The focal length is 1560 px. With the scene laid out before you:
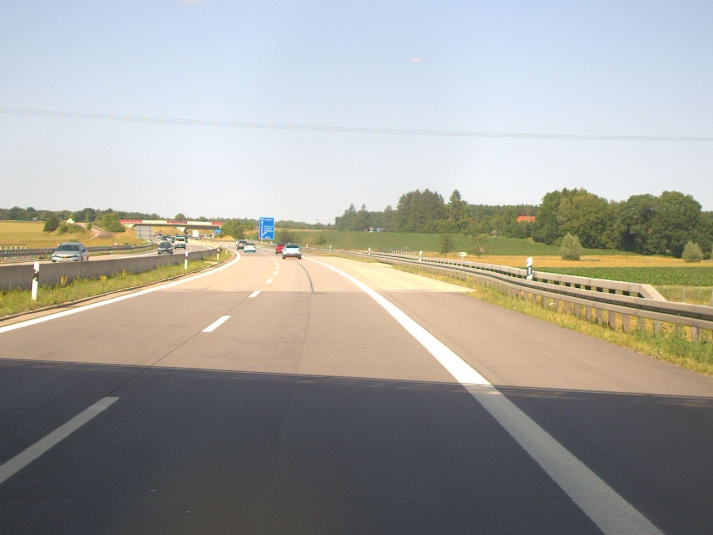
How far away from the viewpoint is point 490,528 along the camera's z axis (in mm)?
8526

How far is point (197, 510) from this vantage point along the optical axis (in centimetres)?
897

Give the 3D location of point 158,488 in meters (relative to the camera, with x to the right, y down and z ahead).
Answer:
(-1.25, 1.39, 9.84)

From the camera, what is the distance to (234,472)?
10421mm

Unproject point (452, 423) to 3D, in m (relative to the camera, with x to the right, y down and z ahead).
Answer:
(0.83, 1.34, 13.54)

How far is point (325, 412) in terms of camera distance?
46.5ft

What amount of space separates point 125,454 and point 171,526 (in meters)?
2.86

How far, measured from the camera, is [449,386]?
55.3 feet

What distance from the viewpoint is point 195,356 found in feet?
69.9

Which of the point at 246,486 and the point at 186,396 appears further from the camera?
the point at 186,396

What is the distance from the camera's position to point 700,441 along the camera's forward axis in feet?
40.9

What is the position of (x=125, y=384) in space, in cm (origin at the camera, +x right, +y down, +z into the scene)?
(-250, 126, 1684)

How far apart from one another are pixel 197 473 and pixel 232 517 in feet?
5.57

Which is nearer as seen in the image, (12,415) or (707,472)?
(707,472)

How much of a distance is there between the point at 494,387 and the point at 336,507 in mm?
7899

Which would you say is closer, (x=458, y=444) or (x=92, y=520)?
(x=92, y=520)

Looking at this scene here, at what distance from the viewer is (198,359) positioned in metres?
20.3

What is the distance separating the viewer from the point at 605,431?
12878 mm

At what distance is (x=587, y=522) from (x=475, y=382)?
8936 mm

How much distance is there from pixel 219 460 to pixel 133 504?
2060 millimetres

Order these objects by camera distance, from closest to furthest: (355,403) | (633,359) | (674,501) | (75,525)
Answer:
(75,525) < (674,501) < (355,403) < (633,359)

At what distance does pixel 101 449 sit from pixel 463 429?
3100 mm

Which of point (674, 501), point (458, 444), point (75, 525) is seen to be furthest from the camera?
point (458, 444)
